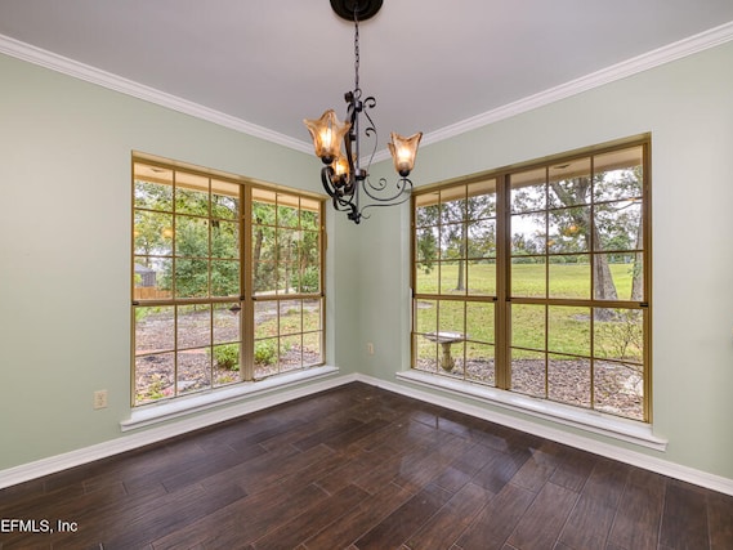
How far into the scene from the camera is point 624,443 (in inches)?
89.6

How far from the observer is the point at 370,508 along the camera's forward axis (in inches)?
68.8

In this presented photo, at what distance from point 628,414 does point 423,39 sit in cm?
285

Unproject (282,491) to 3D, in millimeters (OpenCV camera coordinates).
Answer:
(-487, 1243, 1855)

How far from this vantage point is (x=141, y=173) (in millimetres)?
2485

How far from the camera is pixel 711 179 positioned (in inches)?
80.3

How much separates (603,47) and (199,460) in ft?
12.1

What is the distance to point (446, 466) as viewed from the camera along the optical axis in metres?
2.15

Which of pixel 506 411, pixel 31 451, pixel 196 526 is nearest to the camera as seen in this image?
pixel 196 526

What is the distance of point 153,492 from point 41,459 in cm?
83

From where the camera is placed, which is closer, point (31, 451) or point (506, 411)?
point (31, 451)

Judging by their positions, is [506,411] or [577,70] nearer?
[577,70]

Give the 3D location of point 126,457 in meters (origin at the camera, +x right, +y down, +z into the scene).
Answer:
(-1.64, 1.25, 2.14)

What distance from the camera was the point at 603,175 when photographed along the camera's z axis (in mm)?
2523

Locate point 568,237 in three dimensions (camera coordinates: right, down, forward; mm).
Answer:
(1568, -291, 2652)

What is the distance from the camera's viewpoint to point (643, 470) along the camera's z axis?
217 cm

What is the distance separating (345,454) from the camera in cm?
227

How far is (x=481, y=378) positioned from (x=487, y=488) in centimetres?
124

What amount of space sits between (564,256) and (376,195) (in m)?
2.01

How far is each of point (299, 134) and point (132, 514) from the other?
3.11 metres

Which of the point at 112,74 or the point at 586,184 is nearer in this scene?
the point at 112,74

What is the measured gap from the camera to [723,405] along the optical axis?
6.57ft

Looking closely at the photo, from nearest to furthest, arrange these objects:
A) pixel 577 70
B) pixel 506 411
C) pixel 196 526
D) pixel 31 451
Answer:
pixel 196 526 < pixel 31 451 < pixel 577 70 < pixel 506 411
